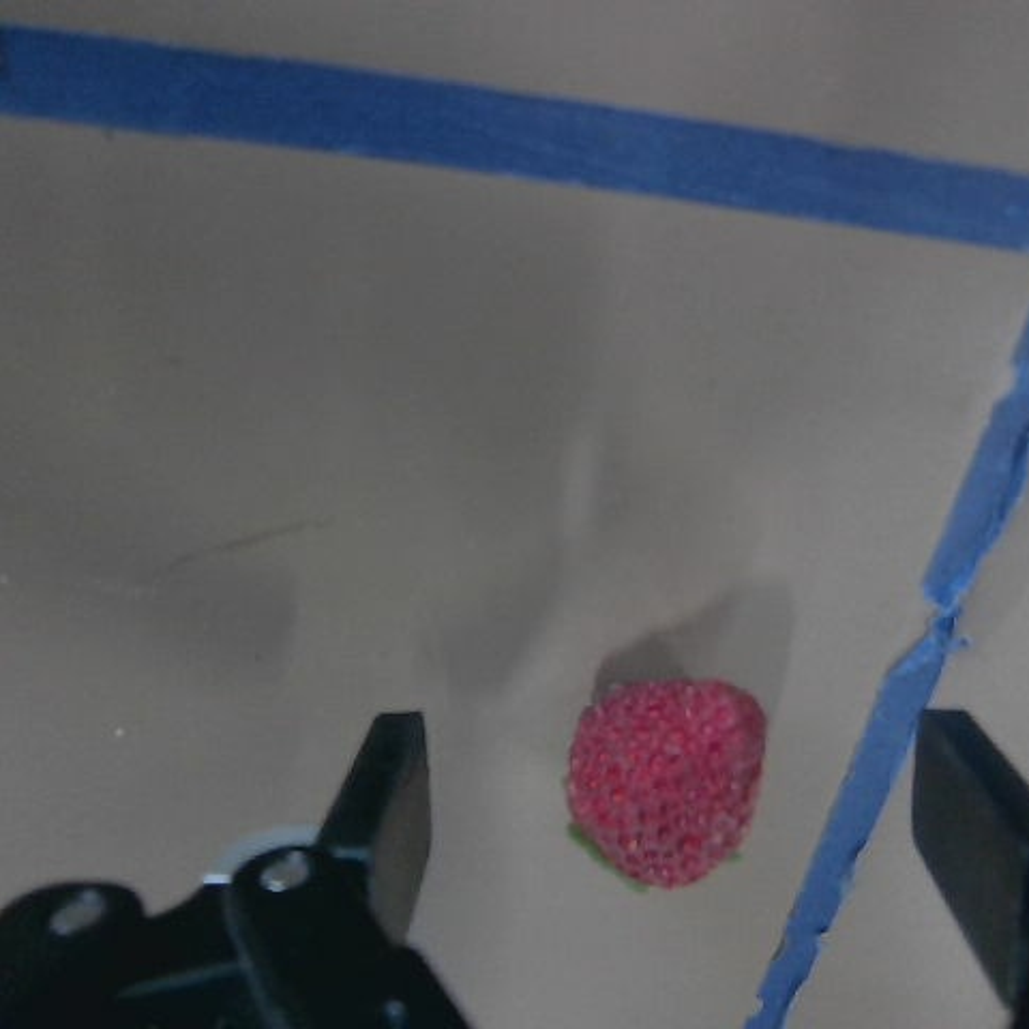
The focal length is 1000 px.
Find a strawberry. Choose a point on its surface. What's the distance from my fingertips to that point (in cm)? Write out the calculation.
Where the fingertips would meet: at (669, 754), depth ~ 15.9 cm
Strawberry: at (663, 772), depth ~ 14.5 cm
Forward = object depth - fingertip depth = 14.5 - 15.9 = -1.4 cm
Right of the fingertips ~ -0.2 cm
Down from the fingertips ~ -0.1 cm
Distance = sqrt(forward**2 + right**2 + down**2) = sqrt((-1.4)**2 + (-0.2)**2 + (-0.1)**2) = 1.4 cm
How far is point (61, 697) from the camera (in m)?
0.160
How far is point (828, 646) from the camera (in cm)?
16.7
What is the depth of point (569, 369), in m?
0.137
